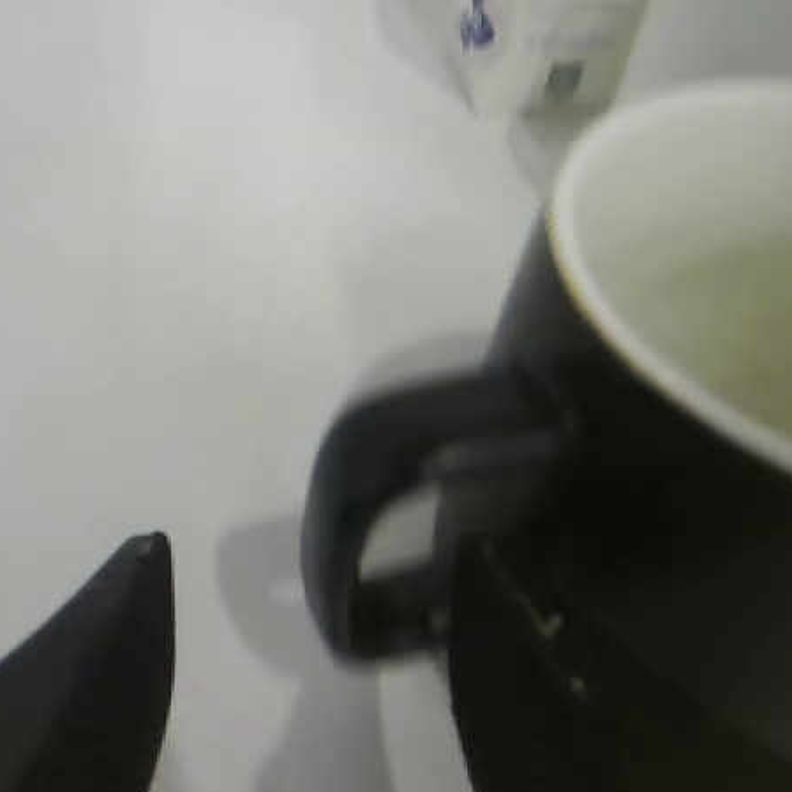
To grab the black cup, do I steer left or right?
right
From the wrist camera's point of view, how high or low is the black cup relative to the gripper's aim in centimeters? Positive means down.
-3.0
